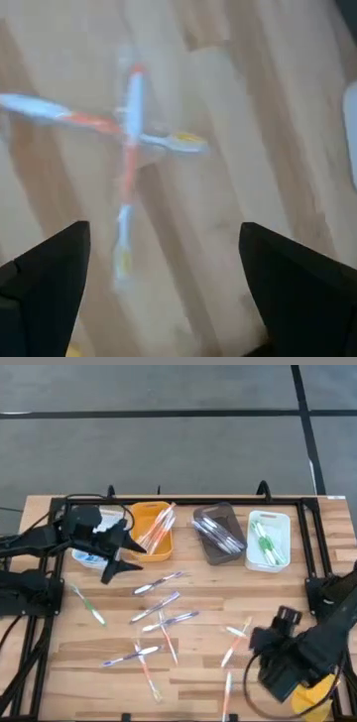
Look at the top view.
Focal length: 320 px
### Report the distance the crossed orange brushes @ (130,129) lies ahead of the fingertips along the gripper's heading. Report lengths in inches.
7.1

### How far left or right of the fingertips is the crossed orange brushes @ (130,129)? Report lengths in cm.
1.5 to the left

